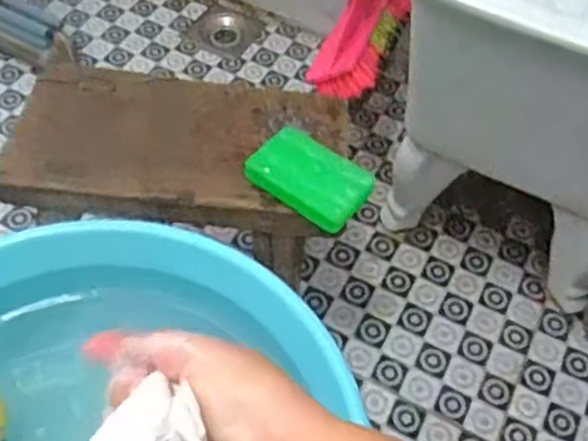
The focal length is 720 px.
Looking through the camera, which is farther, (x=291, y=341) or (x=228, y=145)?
(x=228, y=145)

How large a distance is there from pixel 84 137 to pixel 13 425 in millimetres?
259

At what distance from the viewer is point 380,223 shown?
0.92 metres

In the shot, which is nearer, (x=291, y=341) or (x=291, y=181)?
(x=291, y=341)

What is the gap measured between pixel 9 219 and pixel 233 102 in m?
0.28

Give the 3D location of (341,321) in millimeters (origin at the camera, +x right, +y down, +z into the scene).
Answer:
(56, 117, 842)

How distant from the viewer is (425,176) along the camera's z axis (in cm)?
82.7

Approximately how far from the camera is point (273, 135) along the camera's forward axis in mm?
671

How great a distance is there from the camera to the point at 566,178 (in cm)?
70.5

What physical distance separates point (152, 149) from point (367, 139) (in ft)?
1.40

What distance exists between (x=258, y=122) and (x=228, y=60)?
0.43m

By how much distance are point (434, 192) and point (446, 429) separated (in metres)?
0.26

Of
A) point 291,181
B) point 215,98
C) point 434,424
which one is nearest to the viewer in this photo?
point 291,181

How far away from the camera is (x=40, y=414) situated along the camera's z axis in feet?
1.69

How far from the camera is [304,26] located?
1.14 meters

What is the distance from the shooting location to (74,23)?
44.29 inches

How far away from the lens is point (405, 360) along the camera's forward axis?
0.82 metres

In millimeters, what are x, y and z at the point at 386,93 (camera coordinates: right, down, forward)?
(131, -180, 1004)

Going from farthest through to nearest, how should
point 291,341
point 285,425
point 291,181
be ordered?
point 291,181 > point 291,341 > point 285,425

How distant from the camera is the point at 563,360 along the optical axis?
82.3 centimetres

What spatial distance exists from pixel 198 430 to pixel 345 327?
57.8 centimetres

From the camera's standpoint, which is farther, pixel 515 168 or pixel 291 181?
pixel 515 168

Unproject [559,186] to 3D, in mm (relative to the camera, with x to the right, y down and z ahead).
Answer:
(267, -35, 714)
